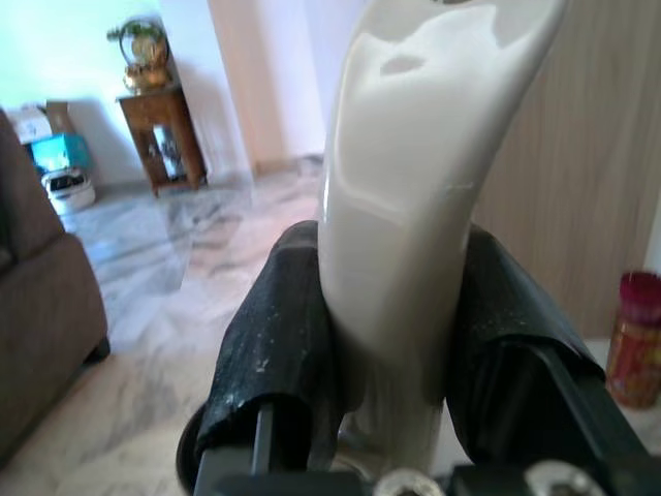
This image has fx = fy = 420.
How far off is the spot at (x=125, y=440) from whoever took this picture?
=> About 106.9 cm from the camera.
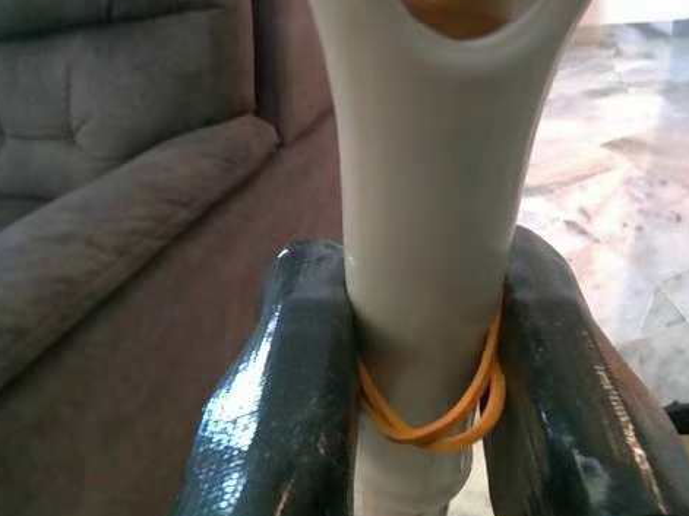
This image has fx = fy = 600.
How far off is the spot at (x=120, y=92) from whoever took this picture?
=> About 94.8 cm from the camera.
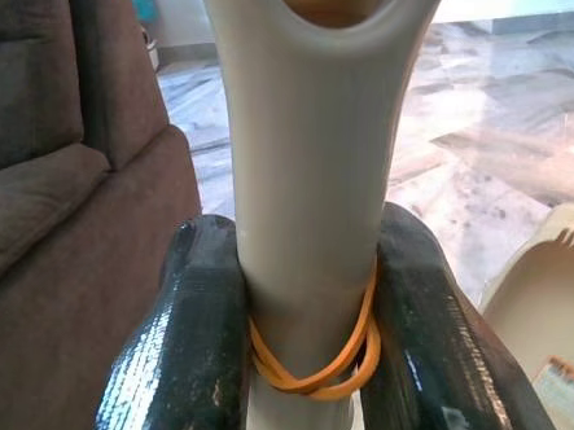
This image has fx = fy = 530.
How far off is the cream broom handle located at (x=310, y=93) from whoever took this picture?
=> About 5.9 cm from the camera.
